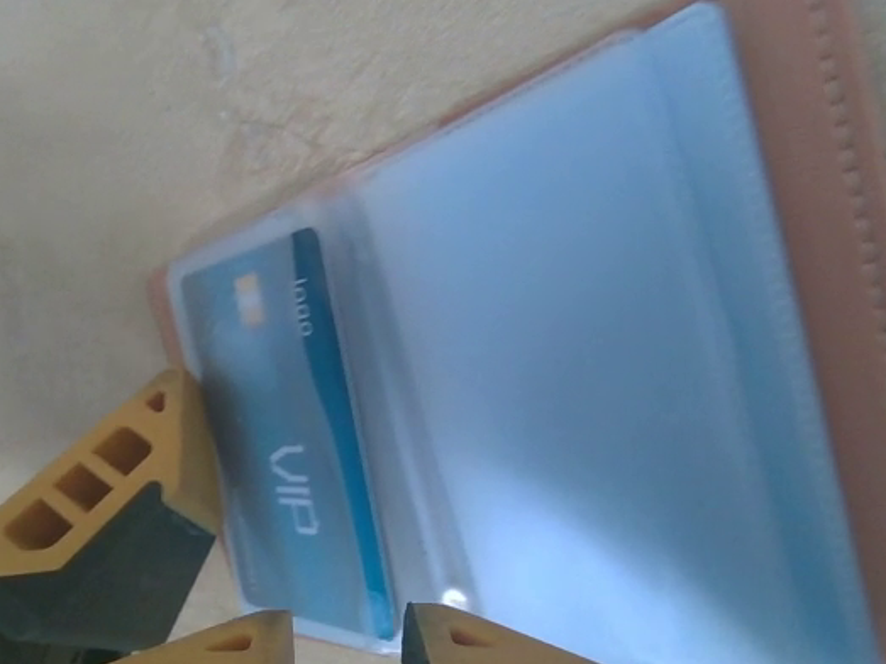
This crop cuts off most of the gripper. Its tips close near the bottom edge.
> How far is the tan-brown leather bifold card holder at (812, 197) from where the fingertips are? A rough figure will do. Spell it out.
nine centimetres
